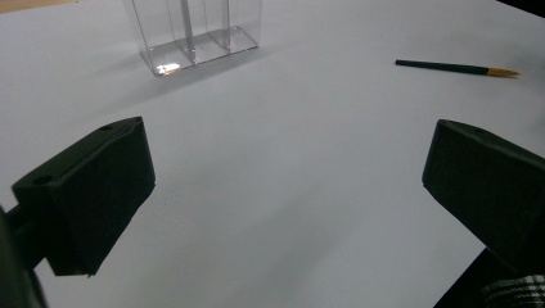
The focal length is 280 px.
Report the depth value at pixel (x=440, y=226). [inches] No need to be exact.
8 in

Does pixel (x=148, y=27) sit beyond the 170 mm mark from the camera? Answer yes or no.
yes

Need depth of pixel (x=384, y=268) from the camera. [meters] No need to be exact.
0.18 m

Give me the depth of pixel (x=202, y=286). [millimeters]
163 mm

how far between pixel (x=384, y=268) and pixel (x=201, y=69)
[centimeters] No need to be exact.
25 cm

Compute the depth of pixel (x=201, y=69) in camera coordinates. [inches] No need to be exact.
12 in

